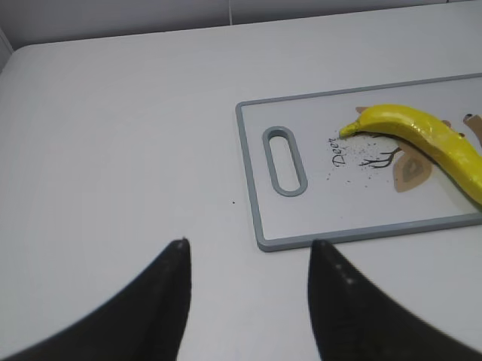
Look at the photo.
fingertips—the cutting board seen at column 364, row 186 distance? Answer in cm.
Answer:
31.7 cm from the fingertips.
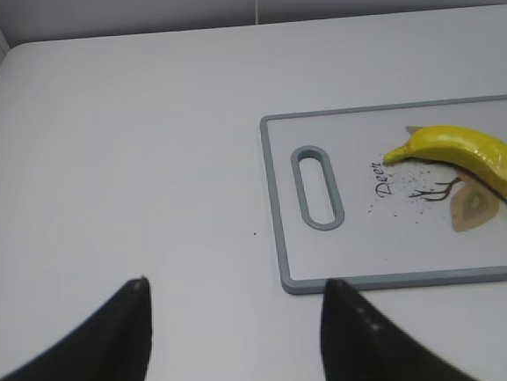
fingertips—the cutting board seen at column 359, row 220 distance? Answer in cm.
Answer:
30.9 cm from the fingertips.
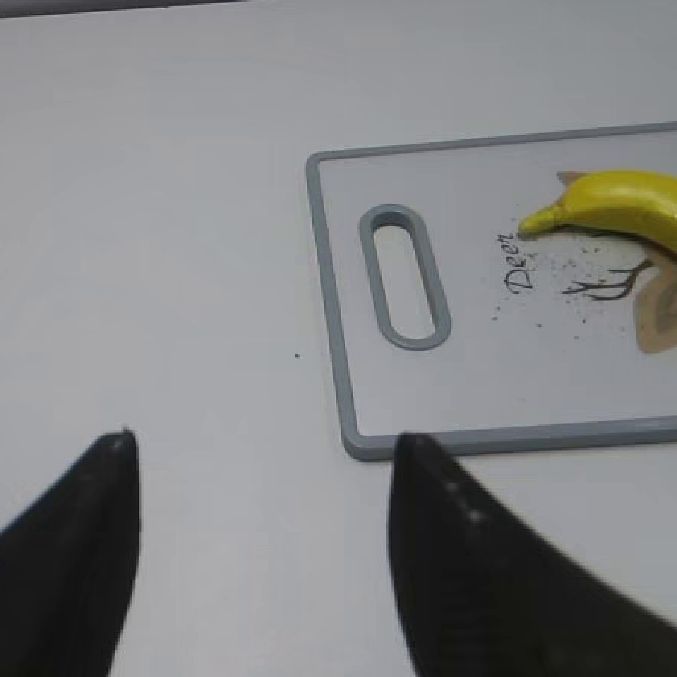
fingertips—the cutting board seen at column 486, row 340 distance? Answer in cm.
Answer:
30.7 cm from the fingertips.
